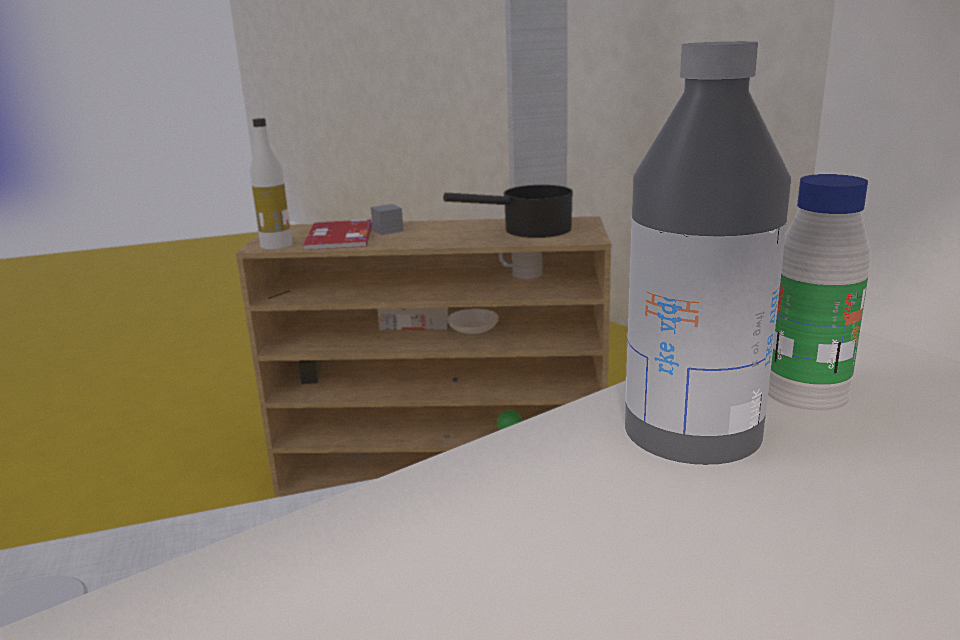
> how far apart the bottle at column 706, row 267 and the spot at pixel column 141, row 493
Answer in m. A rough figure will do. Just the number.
2.1
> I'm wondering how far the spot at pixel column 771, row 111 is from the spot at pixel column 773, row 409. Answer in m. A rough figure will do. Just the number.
2.3
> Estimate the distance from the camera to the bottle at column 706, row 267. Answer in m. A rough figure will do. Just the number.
0.3
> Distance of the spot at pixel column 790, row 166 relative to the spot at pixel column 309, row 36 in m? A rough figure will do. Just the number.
2.8
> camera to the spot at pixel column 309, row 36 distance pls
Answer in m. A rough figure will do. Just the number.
4.2
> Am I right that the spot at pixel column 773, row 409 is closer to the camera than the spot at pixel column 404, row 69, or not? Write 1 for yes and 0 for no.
1
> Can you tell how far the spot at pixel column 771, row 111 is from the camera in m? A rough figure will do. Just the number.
2.4
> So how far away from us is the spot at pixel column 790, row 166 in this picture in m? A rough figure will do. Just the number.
2.4
